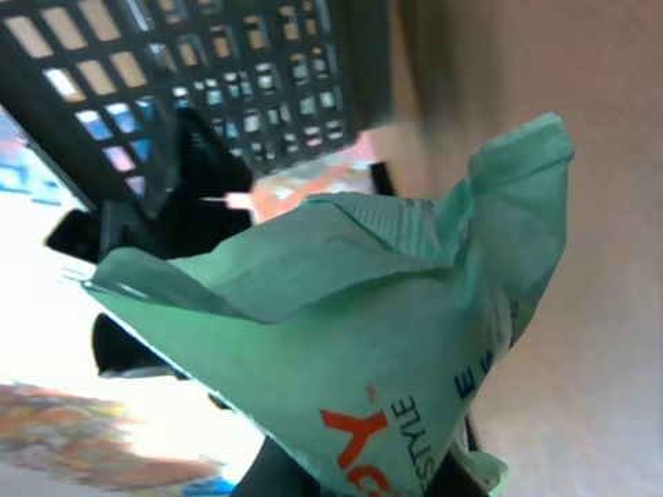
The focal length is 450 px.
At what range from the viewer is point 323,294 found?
0.078m

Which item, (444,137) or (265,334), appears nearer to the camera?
(265,334)

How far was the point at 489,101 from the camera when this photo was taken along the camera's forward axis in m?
0.169

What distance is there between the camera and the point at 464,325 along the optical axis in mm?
80

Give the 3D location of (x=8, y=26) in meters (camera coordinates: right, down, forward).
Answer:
(-0.191, -0.132, 0.266)

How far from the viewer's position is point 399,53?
305 mm

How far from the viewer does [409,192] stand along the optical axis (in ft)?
1.267

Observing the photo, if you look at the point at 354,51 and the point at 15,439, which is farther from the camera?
the point at 15,439

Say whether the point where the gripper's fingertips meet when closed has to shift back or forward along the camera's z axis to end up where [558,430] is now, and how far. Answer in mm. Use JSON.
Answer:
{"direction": "forward", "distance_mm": 76}

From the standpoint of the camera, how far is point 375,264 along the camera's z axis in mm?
84

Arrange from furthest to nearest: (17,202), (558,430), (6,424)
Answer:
(6,424)
(17,202)
(558,430)

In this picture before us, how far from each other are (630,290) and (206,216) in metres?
0.307

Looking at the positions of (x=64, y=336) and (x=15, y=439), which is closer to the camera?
(x=64, y=336)

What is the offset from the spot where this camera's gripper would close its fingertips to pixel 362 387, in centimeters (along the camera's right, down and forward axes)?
(0.4, -1.2, -2.3)

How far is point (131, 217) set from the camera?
23.8 centimetres

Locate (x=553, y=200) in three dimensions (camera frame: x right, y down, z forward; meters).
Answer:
(0.046, -0.010, 0.092)

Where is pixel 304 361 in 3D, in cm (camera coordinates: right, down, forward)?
(-0.4, 1.8, 7.4)

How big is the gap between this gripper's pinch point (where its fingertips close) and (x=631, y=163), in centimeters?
8.4

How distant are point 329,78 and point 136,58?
0.140 meters

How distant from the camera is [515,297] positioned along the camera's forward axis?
8.9 cm

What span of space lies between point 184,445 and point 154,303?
3048 millimetres

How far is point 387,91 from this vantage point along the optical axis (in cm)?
38.2

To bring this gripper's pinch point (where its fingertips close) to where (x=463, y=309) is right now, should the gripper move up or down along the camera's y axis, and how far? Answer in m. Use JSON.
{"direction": "up", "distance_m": 0.023}

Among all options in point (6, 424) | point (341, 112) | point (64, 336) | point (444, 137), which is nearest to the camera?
point (444, 137)

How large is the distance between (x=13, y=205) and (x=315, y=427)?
3.903 feet

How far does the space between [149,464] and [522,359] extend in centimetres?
351.6

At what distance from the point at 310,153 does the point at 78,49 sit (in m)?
0.196
